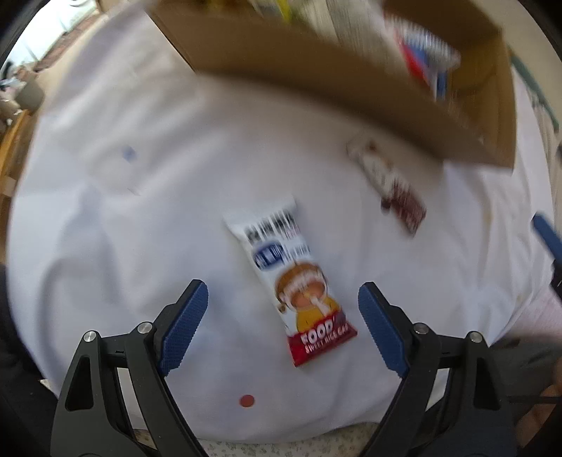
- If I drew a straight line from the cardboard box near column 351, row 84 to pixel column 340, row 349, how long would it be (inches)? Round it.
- about 7 inches
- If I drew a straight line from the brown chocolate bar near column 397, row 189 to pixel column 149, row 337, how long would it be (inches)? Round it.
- about 7 inches
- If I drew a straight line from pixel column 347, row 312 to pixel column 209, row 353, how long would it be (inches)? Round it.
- about 4 inches
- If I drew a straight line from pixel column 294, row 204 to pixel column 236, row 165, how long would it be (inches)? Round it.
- about 2 inches
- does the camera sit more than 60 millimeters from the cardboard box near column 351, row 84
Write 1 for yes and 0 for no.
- 1
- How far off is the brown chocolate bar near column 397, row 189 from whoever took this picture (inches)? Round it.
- about 6 inches
